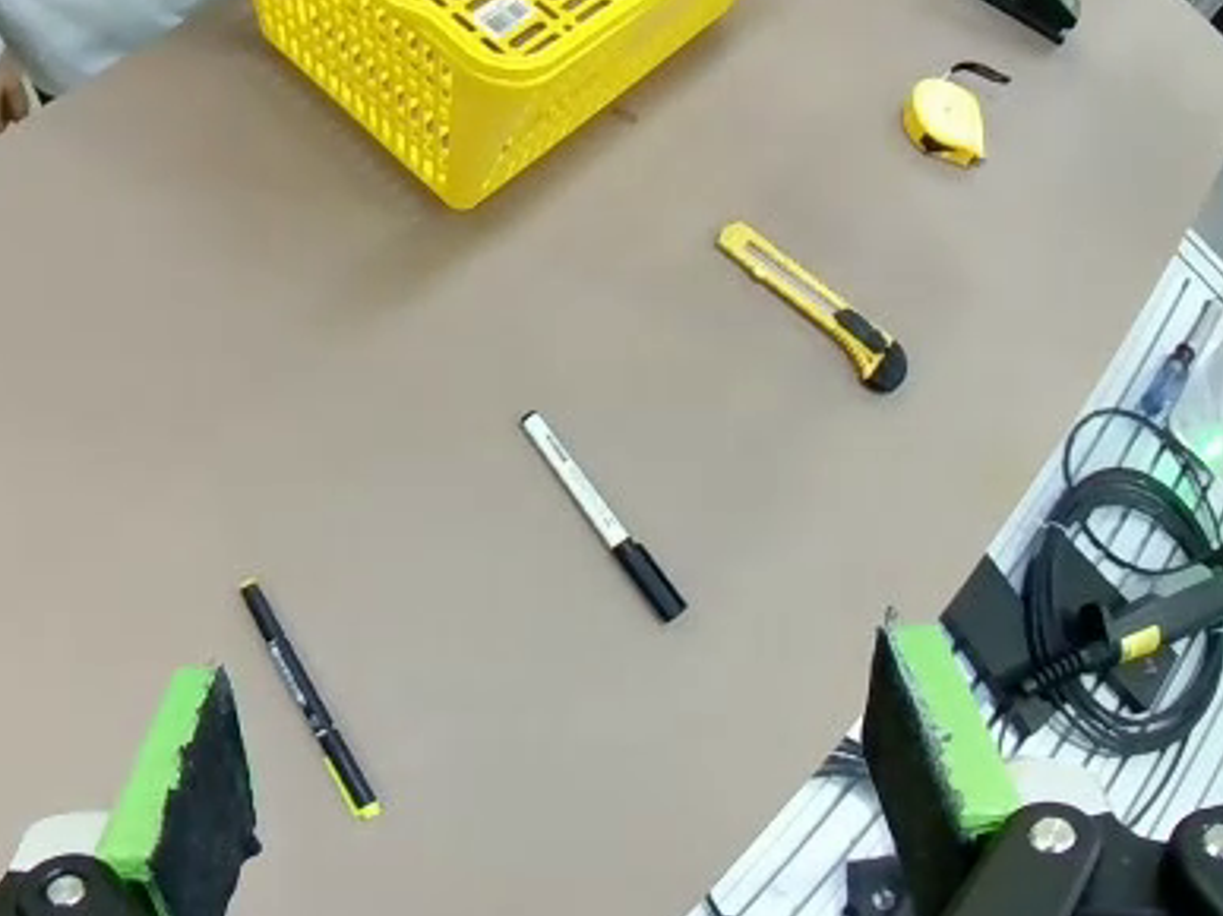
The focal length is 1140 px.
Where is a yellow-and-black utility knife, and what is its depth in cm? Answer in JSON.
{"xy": [876, 355], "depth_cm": 68.2}
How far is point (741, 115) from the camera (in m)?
0.757
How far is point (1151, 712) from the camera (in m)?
0.776
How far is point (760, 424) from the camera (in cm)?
66.3
